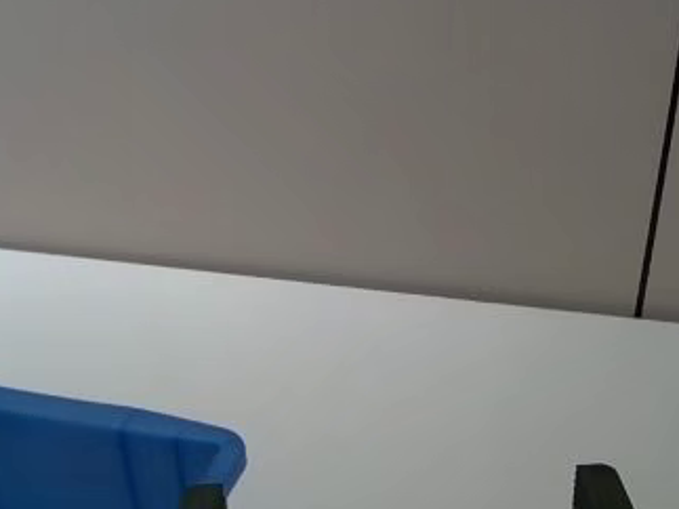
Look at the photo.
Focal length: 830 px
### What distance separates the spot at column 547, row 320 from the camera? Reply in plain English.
Roughly 52.3 cm.

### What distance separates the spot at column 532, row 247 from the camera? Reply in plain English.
Roughly 52.8 cm.

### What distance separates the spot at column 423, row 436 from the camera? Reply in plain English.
Roughly 42.8 cm.

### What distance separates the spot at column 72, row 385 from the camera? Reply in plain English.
Roughly 47.8 cm.

